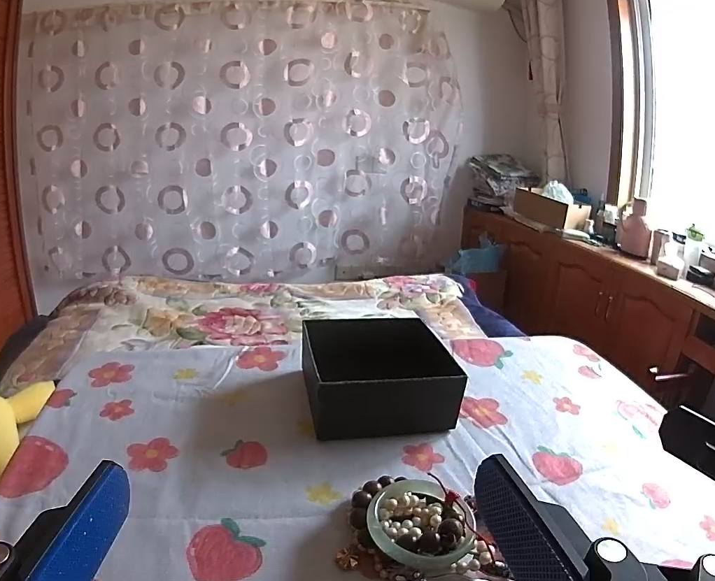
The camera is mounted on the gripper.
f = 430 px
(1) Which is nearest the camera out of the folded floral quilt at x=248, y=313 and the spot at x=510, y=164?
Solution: The folded floral quilt at x=248, y=313
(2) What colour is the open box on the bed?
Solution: Black
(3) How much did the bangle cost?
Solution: The photo can't show what the bangle cost.
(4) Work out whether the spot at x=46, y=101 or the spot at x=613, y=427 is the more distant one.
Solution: The spot at x=46, y=101
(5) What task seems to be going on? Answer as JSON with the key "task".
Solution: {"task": "putting the jewellery into the open box"}
